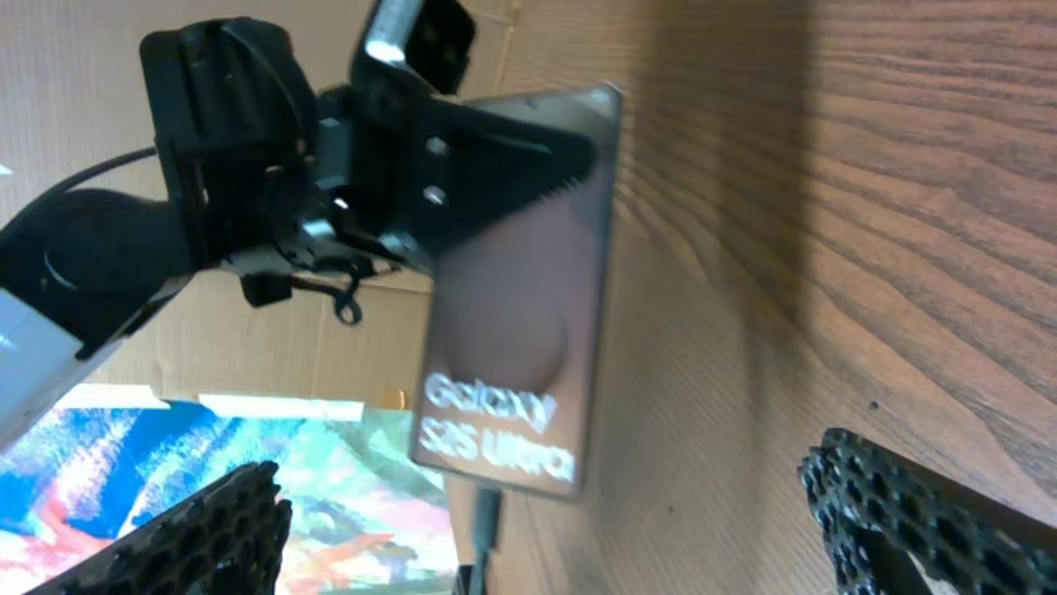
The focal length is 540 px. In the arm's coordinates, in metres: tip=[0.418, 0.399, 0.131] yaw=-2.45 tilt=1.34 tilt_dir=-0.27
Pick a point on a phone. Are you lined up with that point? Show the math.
Phone: at (519, 288)
Going straight down, the gripper lands at: (1004, 525)
Gap right in the picture ~ -0.081 m
Gap up in the picture ~ 0.090 m
Picture right, in the arm's axes = (cos(yaw), sin(yaw)) = (cos(-2.45), sin(-2.45)) = (-0.770, -0.638)
Picture up, in the arm's axes = (-sin(yaw), cos(yaw)) = (0.638, -0.770)
Move = gap right * picture right + gap up * picture up = -0.081 * (-0.770, -0.638) + 0.090 * (0.638, -0.770) = (0.120, -0.018) m
Target = tip + move = (0.418, 0.399) + (0.120, -0.018) = (0.538, 0.381) m
Distance to move = sqrt(0.120**2 + (-0.018)**2) = 0.121 m
Lined up (within 0.02 m)? 0.121 >= 0.02, so no
